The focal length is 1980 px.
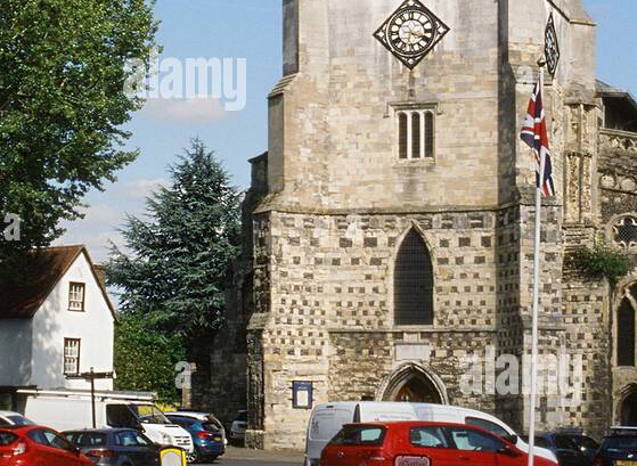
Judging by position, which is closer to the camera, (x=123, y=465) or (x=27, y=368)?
(x=123, y=465)

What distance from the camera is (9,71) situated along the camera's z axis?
51608mm

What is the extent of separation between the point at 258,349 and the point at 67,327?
669 centimetres

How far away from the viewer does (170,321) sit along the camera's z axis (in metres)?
78.9

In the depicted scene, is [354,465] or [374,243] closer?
[354,465]

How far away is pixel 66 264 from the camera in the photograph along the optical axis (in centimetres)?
6690

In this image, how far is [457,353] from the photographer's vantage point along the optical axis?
217 feet

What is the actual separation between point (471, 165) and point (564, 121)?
480 cm

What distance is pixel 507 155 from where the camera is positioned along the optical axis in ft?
214

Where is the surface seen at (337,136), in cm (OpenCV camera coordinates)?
(66, -329, 6737)

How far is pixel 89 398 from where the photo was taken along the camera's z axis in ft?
205

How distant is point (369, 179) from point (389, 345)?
18.5 ft

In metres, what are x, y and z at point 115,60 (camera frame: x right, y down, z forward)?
(-5.53, -4.70, 53.71)

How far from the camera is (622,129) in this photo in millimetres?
80463

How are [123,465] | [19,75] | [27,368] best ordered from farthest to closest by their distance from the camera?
[27,368] > [19,75] > [123,465]

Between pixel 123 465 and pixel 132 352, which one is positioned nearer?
pixel 123 465

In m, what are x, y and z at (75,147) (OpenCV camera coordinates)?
(-6.34, -2.22, 51.39)

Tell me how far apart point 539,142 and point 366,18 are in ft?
111

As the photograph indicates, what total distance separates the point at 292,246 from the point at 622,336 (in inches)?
531

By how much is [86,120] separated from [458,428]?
849 inches

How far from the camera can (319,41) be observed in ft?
221

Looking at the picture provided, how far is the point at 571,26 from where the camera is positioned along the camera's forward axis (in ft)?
238

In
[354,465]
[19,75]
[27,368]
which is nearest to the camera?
[354,465]
